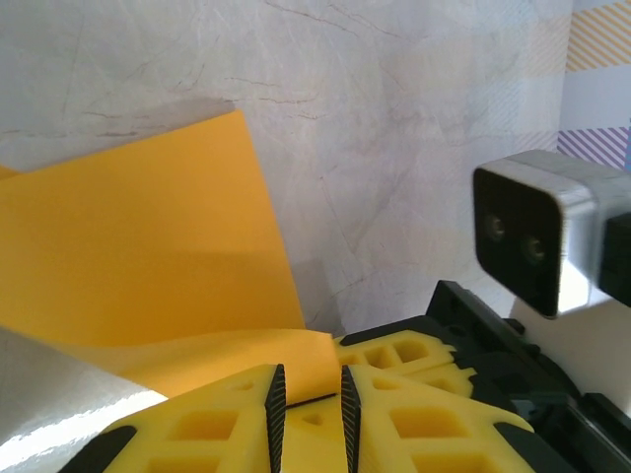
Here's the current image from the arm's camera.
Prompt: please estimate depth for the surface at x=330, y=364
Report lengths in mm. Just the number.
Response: 119

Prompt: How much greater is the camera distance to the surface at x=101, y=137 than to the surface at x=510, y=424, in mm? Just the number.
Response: 31

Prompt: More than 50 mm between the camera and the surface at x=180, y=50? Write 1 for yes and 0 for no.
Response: 1

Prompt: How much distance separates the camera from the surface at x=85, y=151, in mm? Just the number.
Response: 91

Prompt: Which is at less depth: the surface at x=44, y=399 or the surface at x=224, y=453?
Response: surface at x=224, y=453

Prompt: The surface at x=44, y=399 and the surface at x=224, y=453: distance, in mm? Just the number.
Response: 61

